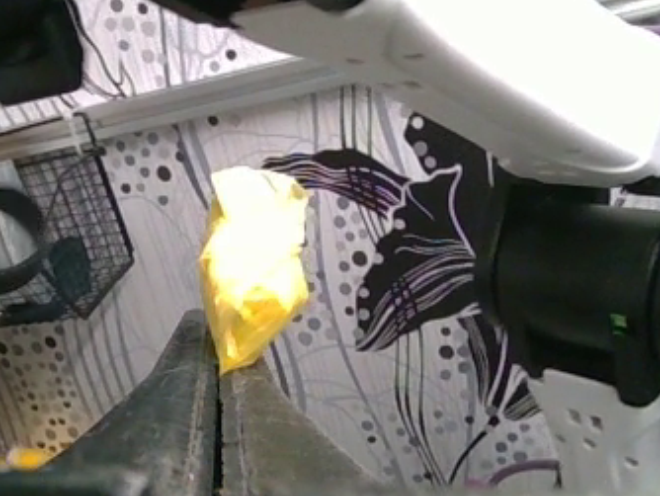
Along the viewing direction, how far away is pixel (313, 157)? Report lengths in meters. Number only. 0.721
Which one's further back, pixel (305, 323) or pixel (107, 459)? pixel (305, 323)
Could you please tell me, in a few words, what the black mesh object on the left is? A wire basket
please estimate depth for the point seen at (253, 263)
Report lengths in meters. Number only. 0.119
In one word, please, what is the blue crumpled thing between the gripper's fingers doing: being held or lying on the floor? Held (it's yellow, though)
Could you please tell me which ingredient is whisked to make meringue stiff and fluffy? Egg whites
What's the z-distance of pixel (54, 127) from the camera? Report lengths in meters. Number only. 0.724
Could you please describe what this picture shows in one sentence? A gripper with dark fingers holds up a crumpled yellow item, with white and black robot parts on the right and a patterned, floral wall behind.
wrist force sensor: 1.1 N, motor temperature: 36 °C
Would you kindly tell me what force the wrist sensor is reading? The wrist force sensor is reading 1.1 N.
